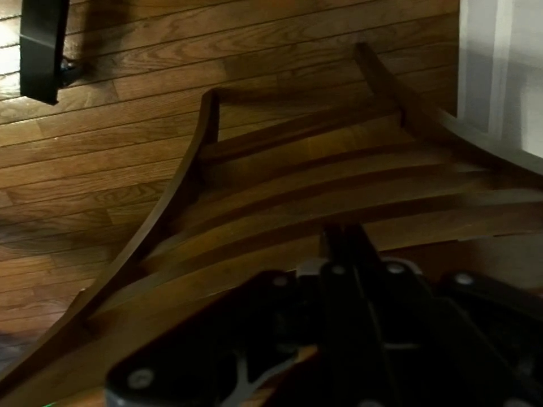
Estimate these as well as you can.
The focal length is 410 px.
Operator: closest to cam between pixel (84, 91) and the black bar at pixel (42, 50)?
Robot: The black bar at pixel (42, 50).
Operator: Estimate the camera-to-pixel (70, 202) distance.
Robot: 120.6 centimeters.
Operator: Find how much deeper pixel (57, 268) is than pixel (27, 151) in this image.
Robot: 19.2 centimeters.
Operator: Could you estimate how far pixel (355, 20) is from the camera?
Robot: 99.0 centimeters.
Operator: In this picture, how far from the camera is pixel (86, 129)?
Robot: 110.2 centimeters.
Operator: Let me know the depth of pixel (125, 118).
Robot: 109.1 centimeters.
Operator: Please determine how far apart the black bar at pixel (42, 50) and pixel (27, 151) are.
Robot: 36.5 centimeters.
